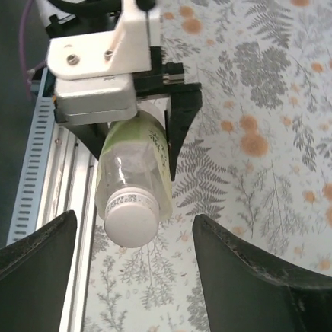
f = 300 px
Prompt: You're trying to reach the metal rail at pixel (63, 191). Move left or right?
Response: left

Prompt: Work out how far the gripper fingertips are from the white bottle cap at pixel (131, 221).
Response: 9 mm

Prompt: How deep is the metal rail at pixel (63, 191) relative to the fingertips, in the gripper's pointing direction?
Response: 220 mm

